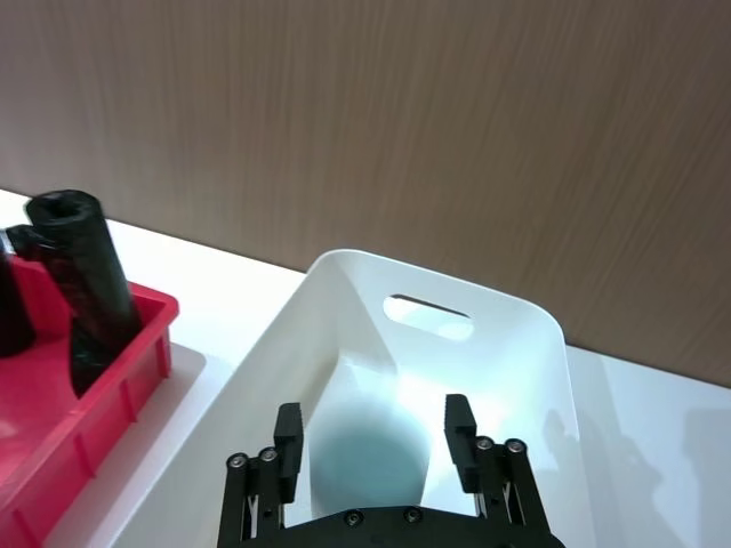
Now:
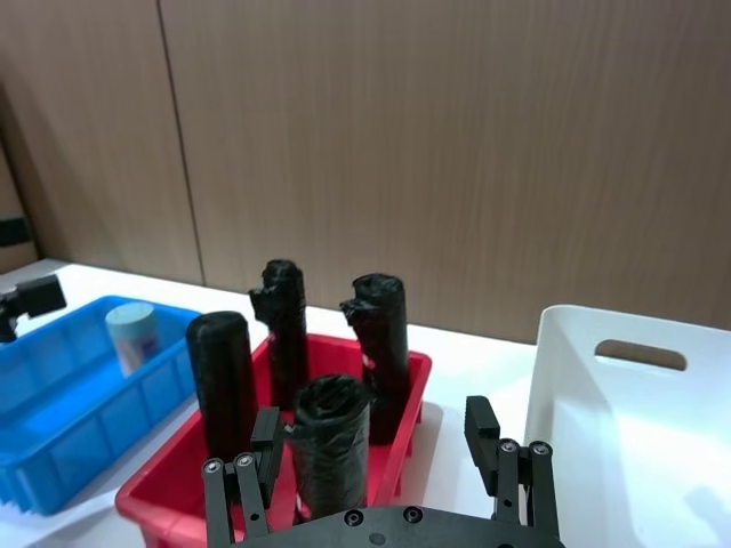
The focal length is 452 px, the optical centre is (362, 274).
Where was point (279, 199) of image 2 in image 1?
[38, 68]
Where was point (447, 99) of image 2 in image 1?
out of view
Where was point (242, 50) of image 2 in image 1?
out of view
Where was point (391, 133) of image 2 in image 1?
out of view
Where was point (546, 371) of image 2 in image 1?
[329, 324]
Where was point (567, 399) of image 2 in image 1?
[353, 355]
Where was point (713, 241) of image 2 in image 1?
[537, 189]
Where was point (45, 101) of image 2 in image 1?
out of view
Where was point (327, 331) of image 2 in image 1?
hidden
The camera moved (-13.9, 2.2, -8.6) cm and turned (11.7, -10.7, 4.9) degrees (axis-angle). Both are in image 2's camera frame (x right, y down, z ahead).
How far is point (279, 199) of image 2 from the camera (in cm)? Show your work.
Match in image 1: (38, 68)
Lens distortion: small
Without the rotation = (38, 68) rotated by (-11.7, 10.7, -4.9) degrees = (156, 206)
Parallax in x = 156 - 279 = -123 px
Pixels from centre = 156 - 362 = -206 px
Depth = (focal length × move right - pixels from centre × move ahead) / parallax = (452 × (-13.9) - (-206) × (-8.6)) / (-123) = (-6282.8 - 1771.6) / (-123) = -8054.4 / (-123) = 65.5 cm
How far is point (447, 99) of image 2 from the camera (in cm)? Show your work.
Match in image 1: out of view, so can't triangulate
Depth by eye ≈ 51.6 cm
